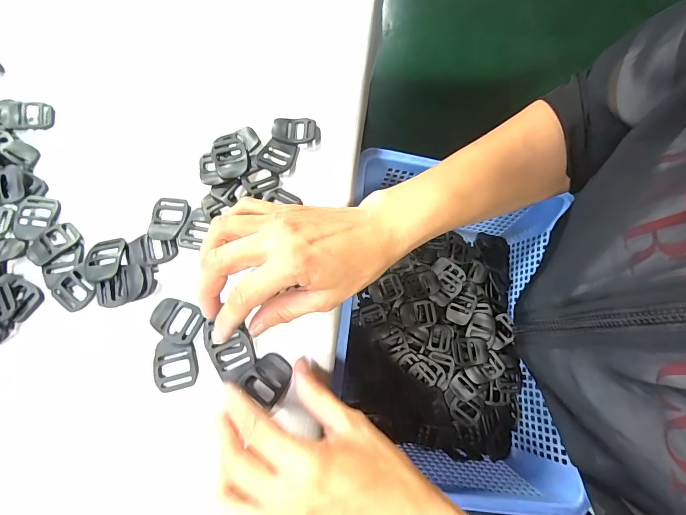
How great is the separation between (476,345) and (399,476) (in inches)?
9.00

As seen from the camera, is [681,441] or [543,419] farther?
[543,419]

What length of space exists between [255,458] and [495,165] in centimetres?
24.3

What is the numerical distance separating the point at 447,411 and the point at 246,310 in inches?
10.26

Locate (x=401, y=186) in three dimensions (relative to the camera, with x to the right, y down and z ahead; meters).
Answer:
(0.043, -0.052, 0.266)

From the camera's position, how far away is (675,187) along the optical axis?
7.15 inches

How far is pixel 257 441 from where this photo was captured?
19.9cm

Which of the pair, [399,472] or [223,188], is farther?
[223,188]

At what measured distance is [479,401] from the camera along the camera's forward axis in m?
0.373

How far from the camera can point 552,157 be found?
0.275 m

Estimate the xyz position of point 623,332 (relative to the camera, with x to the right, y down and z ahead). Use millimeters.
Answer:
(149, 40, 194)

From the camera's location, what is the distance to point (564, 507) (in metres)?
0.304

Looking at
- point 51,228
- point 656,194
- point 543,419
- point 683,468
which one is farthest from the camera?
point 543,419

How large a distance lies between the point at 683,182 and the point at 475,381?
260 mm

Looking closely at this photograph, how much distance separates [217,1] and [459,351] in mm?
1170

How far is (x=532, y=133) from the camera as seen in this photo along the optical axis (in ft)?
0.889

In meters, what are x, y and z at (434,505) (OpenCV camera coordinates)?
(0.049, 0.131, 0.193)

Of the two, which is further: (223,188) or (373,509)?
(223,188)

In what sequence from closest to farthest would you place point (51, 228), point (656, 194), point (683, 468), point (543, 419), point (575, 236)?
point (683, 468) → point (656, 194) → point (575, 236) → point (51, 228) → point (543, 419)

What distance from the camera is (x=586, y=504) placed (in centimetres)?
30.3

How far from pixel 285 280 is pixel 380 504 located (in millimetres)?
127

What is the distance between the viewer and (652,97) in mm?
222

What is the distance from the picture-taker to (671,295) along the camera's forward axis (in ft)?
0.560
